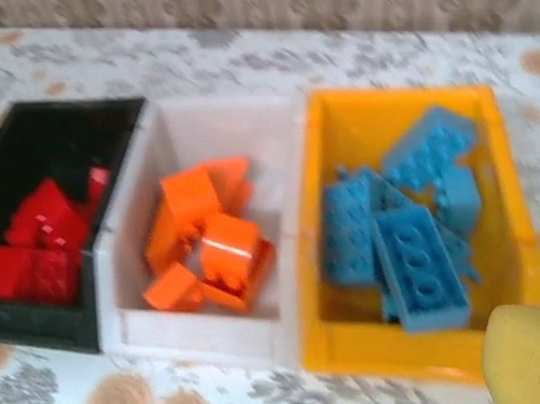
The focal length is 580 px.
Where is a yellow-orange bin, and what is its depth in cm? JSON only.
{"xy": [353, 127], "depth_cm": 40.5}
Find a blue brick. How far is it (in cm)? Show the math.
Pixel: (425, 288)
Edge pixels: (392, 211), (443, 329)
Size in pixels = √((443 - 392)² + (329 - 211)²) = 129 px
Real size ≈ 6.7 cm
Distance from the camera = focal length · real size / size in pixels = 580 · 6.7 / 129 = 30.1 cm
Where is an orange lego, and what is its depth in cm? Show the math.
Pixel: (176, 289)
Edge pixels: (161, 310), (196, 275)
Size in pixels = √((196 - 161)² + (310 - 275)²) = 49 px
Real size ≈ 3.0 cm
Distance from the camera = focal length · real size / size in pixels = 580 · 3.0 / 49 = 35.5 cm
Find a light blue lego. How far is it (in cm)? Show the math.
Pixel: (441, 134)
Edge pixels: (394, 185), (463, 116)
Size in pixels = √((463 - 394)² + (185 - 116)²) = 98 px
Real size ≈ 6.5 cm
Distance from the camera = focal length · real size / size in pixels = 580 · 6.5 / 98 = 38.5 cm
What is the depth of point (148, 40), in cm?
64.2
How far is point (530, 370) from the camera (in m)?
0.082
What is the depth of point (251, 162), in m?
0.444
